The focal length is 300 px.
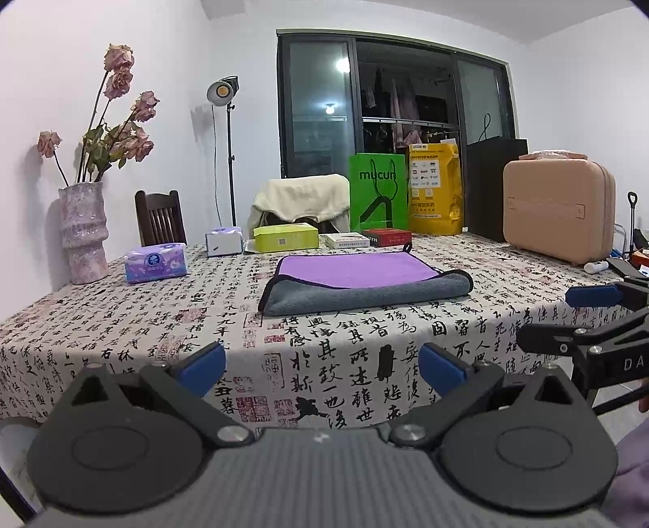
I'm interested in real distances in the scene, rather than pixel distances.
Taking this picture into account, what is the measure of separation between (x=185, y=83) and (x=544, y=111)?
3508mm

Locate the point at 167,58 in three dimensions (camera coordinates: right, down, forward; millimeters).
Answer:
(-840, -1149, 1184)

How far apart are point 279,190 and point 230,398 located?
1.541 metres

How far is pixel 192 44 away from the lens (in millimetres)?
1534

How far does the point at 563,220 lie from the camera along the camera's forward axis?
51.0cm

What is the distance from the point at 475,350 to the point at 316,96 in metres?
2.478

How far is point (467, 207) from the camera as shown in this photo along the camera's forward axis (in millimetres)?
1026

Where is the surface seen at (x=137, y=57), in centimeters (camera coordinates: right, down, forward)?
(-78.1, -89.9, 86.1)

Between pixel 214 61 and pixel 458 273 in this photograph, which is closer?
pixel 458 273

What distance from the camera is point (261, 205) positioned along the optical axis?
1.647 meters

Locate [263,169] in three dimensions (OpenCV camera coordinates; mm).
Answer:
(-450, -763, 2182)

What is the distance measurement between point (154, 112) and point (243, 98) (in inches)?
60.81

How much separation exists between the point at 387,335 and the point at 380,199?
2.294 ft

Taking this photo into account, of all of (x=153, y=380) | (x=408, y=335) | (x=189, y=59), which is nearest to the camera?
(x=153, y=380)

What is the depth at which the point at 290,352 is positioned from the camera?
299 millimetres

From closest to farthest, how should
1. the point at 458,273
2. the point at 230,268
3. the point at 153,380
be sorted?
the point at 153,380
the point at 458,273
the point at 230,268

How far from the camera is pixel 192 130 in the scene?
1.755m

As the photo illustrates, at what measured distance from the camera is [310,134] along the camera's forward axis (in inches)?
91.98

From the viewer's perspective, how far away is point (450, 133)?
3101mm

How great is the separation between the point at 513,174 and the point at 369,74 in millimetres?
2902

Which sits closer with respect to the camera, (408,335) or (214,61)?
(408,335)

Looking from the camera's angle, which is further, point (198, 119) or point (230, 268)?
point (198, 119)

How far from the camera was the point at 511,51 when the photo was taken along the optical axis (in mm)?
2166
